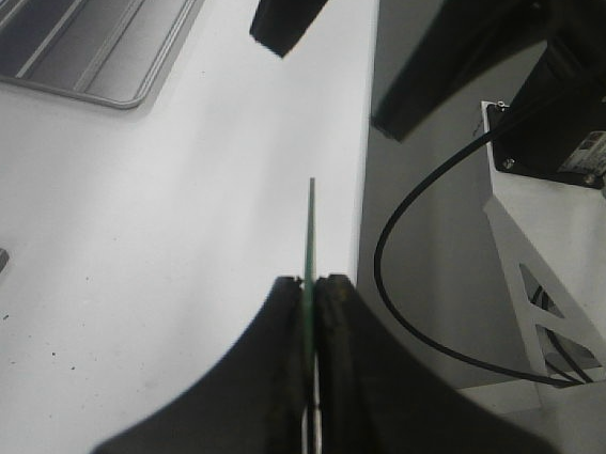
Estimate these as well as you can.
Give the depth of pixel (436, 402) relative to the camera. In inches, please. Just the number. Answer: 2.7
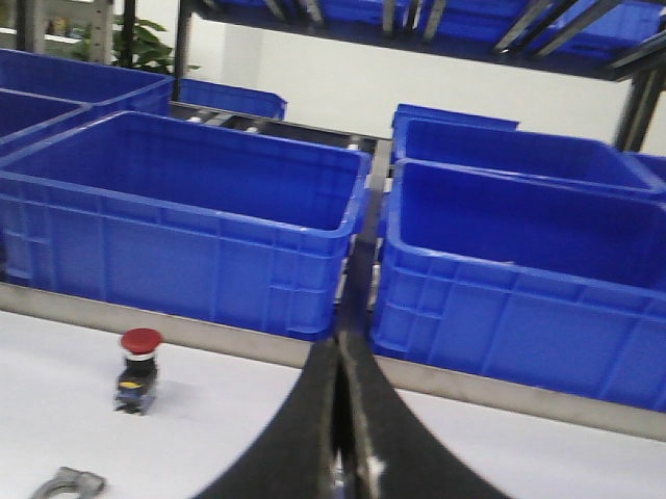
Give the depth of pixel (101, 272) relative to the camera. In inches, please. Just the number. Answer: 24.3
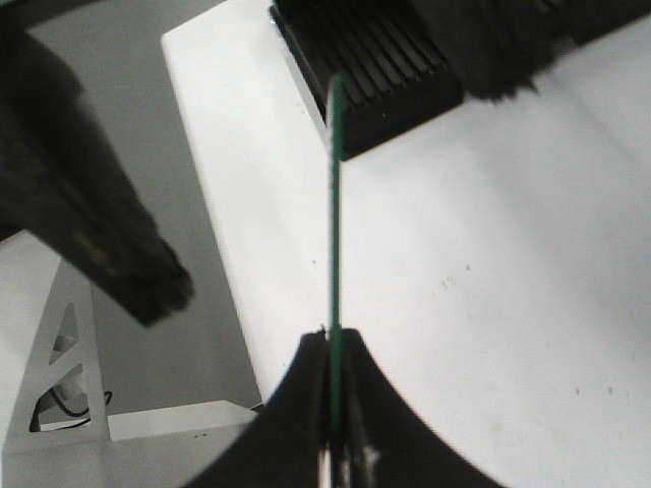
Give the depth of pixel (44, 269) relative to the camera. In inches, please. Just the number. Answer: 15.6
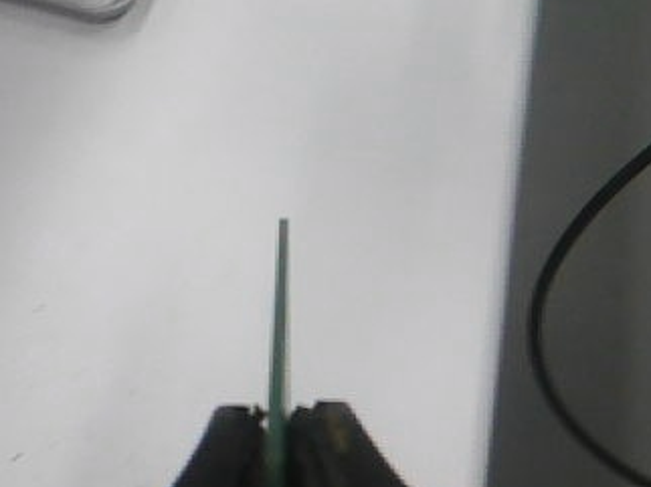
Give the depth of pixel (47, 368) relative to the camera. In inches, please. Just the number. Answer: 13.3
